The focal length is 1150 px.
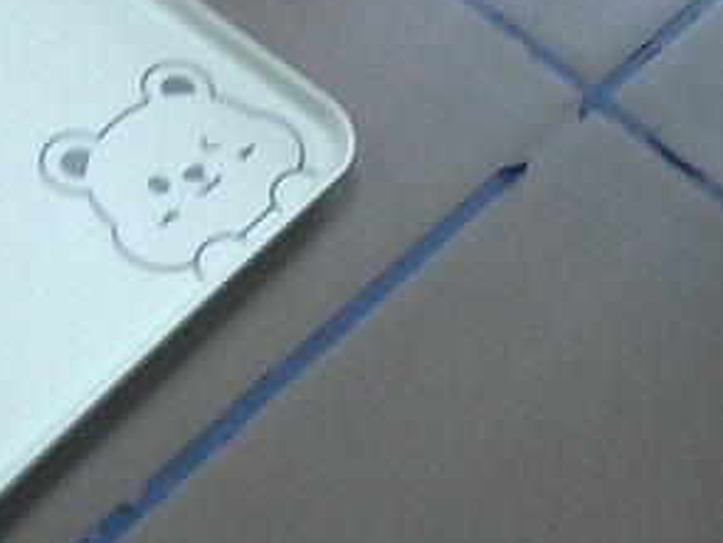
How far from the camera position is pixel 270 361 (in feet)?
1.610

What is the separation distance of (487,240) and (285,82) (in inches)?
5.12

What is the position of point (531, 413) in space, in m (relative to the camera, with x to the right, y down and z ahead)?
(0.076, 0.063, 0.506)

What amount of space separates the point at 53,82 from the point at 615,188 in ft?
0.946

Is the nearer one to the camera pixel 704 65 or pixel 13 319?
pixel 13 319

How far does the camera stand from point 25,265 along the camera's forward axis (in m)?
0.489

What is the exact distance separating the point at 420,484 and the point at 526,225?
161 mm

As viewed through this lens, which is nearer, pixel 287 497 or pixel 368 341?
pixel 287 497

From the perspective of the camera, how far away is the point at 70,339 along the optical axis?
1.552 feet

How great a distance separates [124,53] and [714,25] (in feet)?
1.185

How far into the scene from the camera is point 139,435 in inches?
17.95

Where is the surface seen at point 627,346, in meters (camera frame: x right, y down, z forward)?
(0.127, 0.036, 0.542)

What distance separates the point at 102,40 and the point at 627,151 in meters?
0.281

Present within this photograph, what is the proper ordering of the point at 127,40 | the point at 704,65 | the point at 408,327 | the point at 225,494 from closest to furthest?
the point at 225,494 → the point at 408,327 → the point at 127,40 → the point at 704,65

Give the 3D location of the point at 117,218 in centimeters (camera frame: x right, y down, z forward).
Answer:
(-10.9, -2.3, 51.5)

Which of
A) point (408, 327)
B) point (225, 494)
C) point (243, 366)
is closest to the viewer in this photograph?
point (225, 494)

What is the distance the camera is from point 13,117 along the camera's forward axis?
0.536 metres

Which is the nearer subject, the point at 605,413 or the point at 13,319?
the point at 13,319

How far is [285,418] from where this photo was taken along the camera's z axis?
18.74 inches

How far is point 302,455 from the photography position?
0.468 m

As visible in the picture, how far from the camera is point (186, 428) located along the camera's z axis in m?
0.463

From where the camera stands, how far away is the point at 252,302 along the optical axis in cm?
50.7

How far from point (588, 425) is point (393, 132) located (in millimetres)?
183
